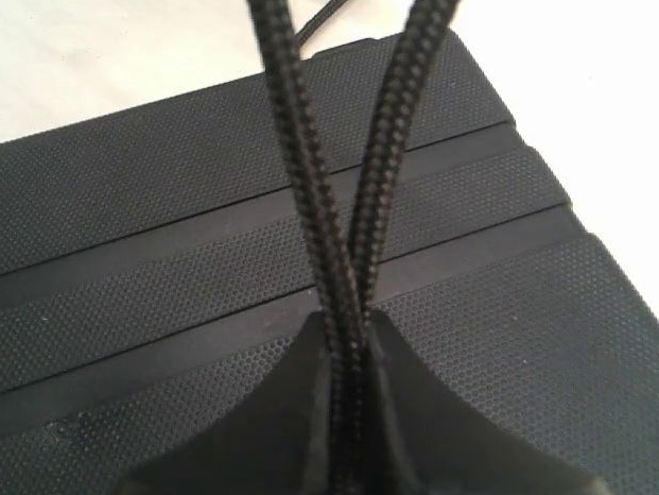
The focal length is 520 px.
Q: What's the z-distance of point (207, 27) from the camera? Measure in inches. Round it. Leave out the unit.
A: 11
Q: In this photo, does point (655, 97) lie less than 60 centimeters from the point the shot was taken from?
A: yes
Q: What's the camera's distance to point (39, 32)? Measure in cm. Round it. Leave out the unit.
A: 29
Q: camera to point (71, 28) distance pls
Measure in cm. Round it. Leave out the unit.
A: 29
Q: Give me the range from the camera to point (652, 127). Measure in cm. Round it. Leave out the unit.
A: 26
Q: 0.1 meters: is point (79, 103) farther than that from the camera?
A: yes
